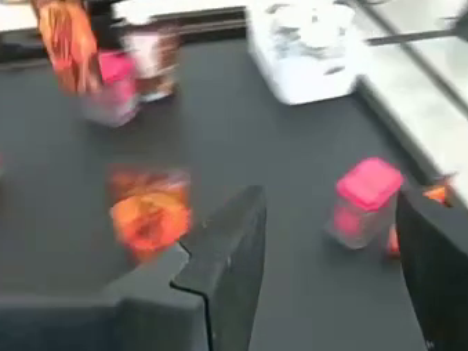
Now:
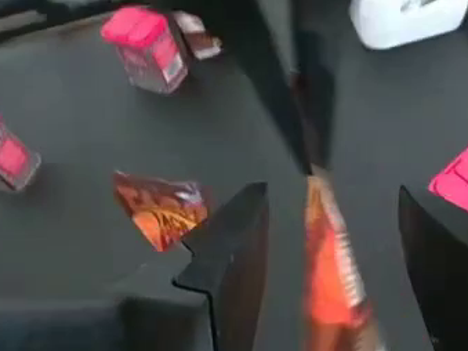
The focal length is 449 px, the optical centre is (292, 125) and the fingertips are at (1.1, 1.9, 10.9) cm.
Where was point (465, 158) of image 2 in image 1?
[362, 167]
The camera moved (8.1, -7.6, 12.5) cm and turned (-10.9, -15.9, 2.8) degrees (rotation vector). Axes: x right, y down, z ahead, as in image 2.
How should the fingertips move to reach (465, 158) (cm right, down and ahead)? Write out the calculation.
In image 1: (362, 167)
Lens distortion: small
With the camera's turn undone = (362, 167) rotated by (10.9, 15.9, -2.8) degrees = (500, 74)
Shift in y = 74 - 158 = -84 px
Pixels from centre = 74 - 125 = -51 px
Depth = (focal length * move down - pixels from centre * move ahead) / shift = (449 * (-7.6) - (-51) * 12.5) / (-84) = (-3412.4 - (-637.5)) / (-84) = -2774.9 / (-84) = 33.0 cm
Right of the camera = (x - centre x) * depth / focal length = (465 - 292) * 33.0 / 449 = 12.7 cm
Down from the camera = (y - centre y) * depth / focal length = (158 - 125) * 33.0 / 449 = 2.4 cm
Offset = (right, down, depth) - fingertips = (12.7, 2.4, 33.0) - (1.1, 1.9, 10.9) = (11.6, 0.5, 22.1) cm
Is that point where the fingertips would close? no
